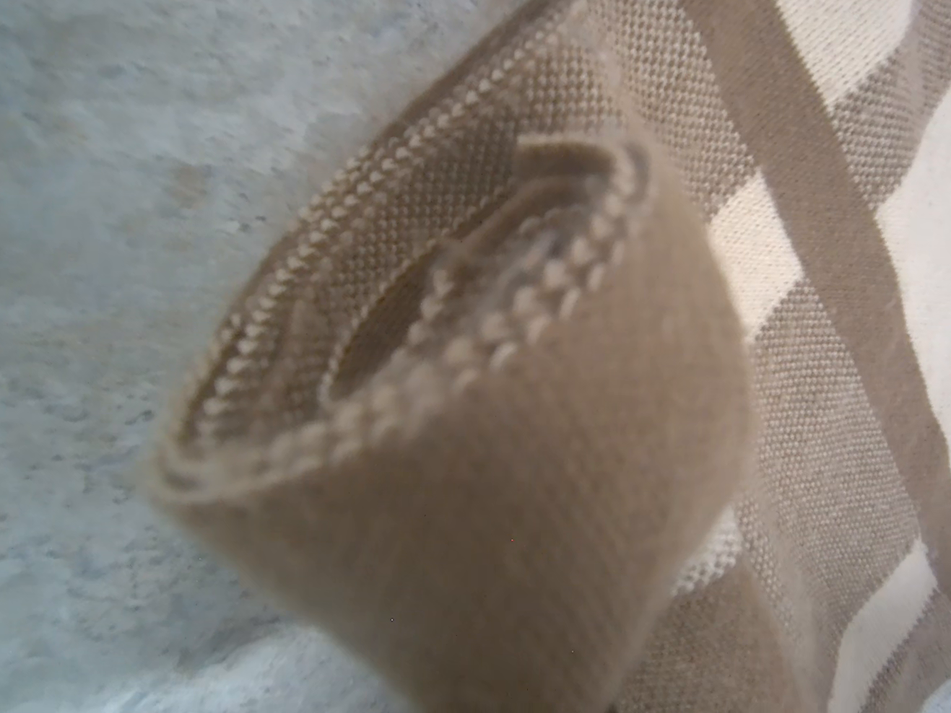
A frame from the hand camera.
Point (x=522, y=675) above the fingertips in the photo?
No.
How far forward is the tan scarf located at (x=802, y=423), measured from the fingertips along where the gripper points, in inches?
2in in the pointing direction.
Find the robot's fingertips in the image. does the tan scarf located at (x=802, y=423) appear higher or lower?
The tan scarf located at (x=802, y=423) is higher in the image.
